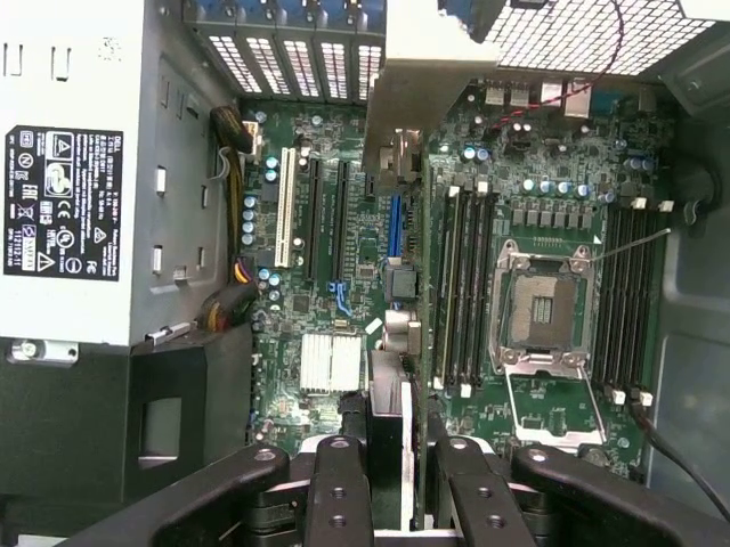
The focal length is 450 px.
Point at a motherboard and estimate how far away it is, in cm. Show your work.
Location: (522, 256)
Endpoints: (245, 262), (659, 286)
Apparent span = √((659 − 245)² + (286 − 262)²) = 415 px
Real span ≈ 31.4 cm
Distance = focal length × real span / apparent span = 450 × 31.4 / 415 = 34.0 cm
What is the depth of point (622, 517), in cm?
8.3
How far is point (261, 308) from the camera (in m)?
0.341
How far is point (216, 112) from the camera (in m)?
0.267
